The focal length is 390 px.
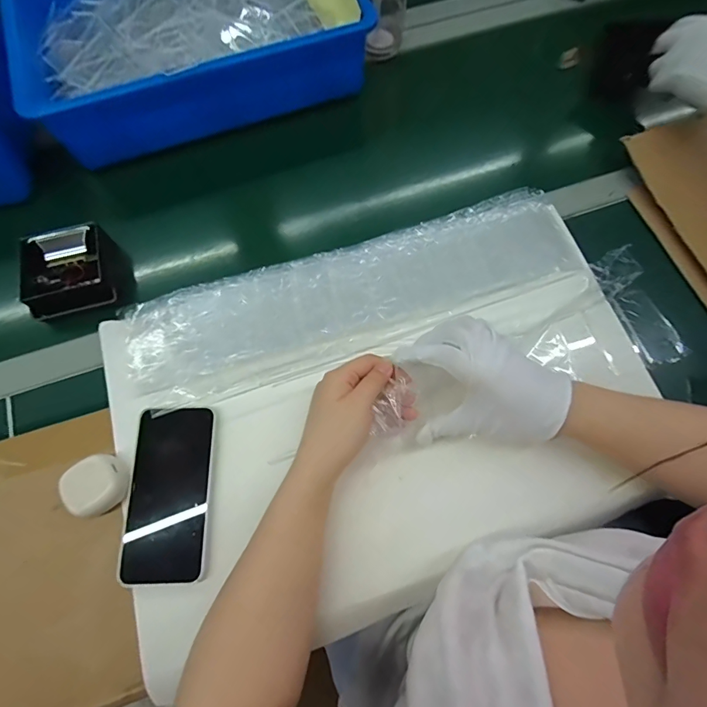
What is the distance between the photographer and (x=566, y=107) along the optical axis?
708 millimetres

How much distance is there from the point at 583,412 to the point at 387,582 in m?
0.233

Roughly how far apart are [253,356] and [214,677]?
25.8 centimetres

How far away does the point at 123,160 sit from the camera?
0.523 metres

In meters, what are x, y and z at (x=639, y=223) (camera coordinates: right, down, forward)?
(0.348, -0.157, 0.479)

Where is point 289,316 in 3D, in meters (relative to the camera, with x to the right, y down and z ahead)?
(-0.067, -0.039, 0.414)

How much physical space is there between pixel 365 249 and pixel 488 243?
0.454 feet

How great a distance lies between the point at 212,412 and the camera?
0.390m

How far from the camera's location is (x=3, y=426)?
0.399m

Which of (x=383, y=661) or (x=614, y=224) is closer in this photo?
(x=383, y=661)

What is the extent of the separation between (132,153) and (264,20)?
9.39 inches

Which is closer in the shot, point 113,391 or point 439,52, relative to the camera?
point 113,391

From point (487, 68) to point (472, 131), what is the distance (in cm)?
11.3

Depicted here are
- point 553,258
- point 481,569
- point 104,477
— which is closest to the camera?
point 481,569

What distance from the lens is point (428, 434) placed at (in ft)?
1.216

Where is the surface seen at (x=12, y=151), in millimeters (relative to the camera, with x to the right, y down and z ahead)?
(-406, -241, 469)

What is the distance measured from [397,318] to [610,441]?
0.231 meters

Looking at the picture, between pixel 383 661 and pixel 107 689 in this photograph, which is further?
pixel 383 661

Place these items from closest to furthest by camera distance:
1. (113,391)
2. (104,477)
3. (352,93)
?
(104,477) < (113,391) < (352,93)

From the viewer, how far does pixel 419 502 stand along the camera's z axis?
0.380 metres

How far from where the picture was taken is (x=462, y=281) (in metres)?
0.437

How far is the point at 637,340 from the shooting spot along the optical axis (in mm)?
437

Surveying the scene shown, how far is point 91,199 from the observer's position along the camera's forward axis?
53.6cm
